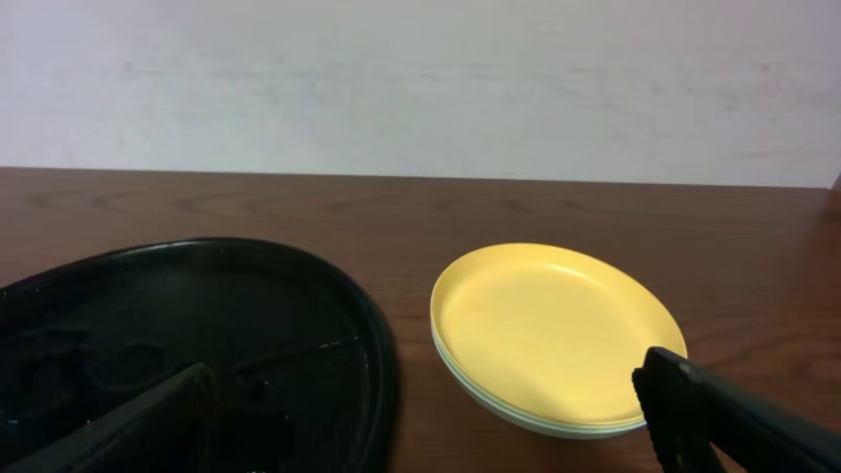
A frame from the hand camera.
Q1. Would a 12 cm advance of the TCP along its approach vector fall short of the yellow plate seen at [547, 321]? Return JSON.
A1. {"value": true}

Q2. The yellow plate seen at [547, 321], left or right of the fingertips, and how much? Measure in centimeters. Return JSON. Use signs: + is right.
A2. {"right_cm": 10.5}

